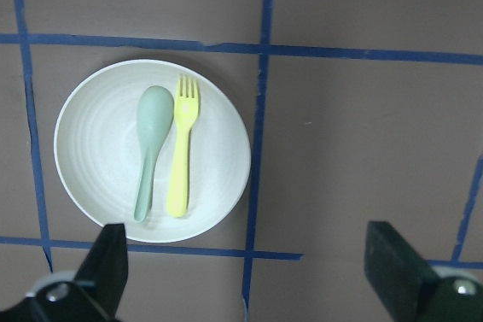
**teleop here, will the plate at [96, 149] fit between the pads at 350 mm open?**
Yep.

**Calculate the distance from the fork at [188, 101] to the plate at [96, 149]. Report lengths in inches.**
Straight-line distance, the fork at [188, 101] to the plate at [96, 149]: 4.5 in.

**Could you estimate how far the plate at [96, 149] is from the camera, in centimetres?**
In this image, the depth of the plate at [96, 149] is roughly 42.9 cm.

